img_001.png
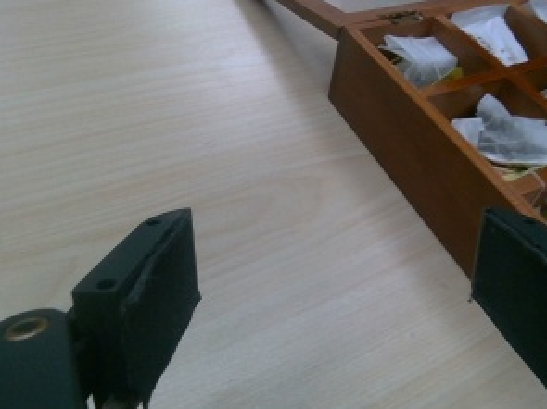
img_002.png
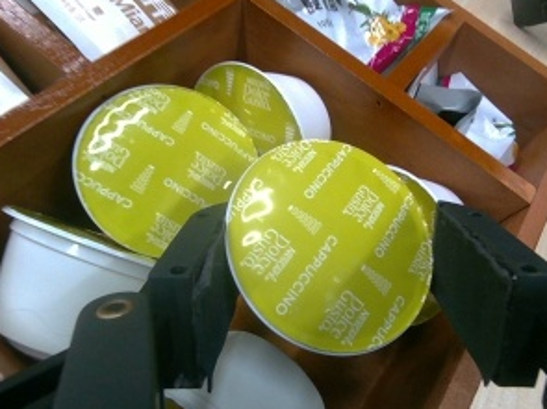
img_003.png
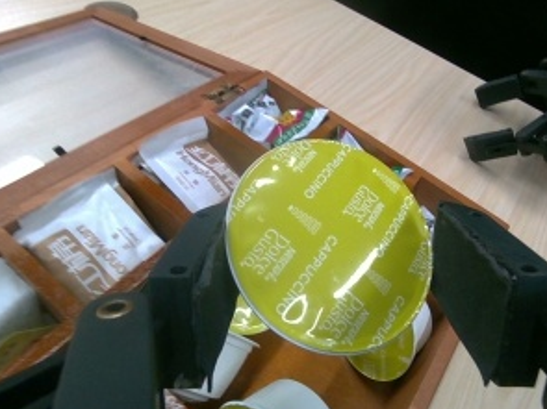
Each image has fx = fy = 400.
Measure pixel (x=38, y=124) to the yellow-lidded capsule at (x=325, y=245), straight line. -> 270 mm
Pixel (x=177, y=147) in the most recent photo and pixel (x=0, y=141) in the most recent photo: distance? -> 129 mm
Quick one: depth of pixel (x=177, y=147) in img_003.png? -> 236 mm
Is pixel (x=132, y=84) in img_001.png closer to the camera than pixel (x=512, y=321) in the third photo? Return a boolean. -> false
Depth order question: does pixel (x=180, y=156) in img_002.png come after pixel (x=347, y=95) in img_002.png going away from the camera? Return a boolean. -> false
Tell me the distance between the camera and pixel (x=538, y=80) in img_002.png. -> 153 mm
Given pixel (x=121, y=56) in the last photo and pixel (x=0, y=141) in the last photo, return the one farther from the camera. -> pixel (x=121, y=56) in the last photo
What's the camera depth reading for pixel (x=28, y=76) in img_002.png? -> 127 mm
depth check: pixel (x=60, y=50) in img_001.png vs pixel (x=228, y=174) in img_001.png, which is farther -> pixel (x=60, y=50) in img_001.png
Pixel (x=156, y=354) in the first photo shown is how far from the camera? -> 77 mm
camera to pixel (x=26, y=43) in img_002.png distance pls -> 117 mm
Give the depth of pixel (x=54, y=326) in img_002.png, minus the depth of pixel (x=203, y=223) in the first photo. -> -107 mm
